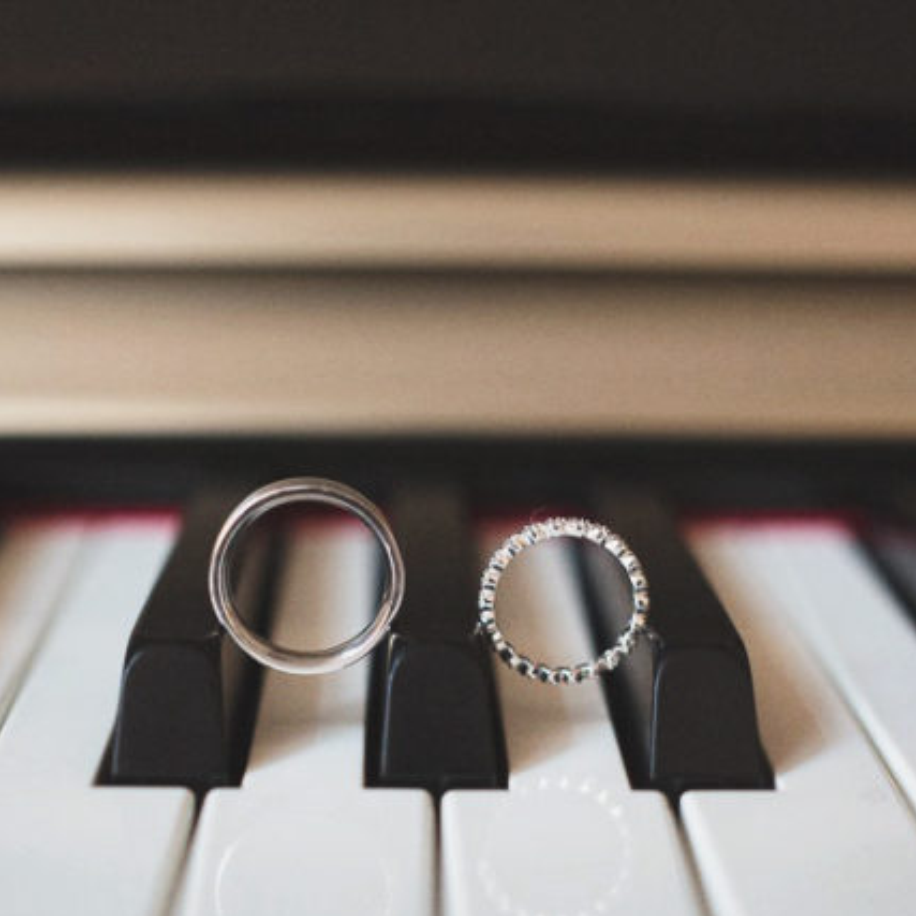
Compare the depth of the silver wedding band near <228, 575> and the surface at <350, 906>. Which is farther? silver wedding band near <228, 575>
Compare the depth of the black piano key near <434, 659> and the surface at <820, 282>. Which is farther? surface at <820, 282>
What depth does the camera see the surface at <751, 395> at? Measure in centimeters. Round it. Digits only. 32
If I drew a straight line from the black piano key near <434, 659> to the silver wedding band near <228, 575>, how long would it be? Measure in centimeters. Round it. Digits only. 3
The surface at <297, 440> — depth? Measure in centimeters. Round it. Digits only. 32
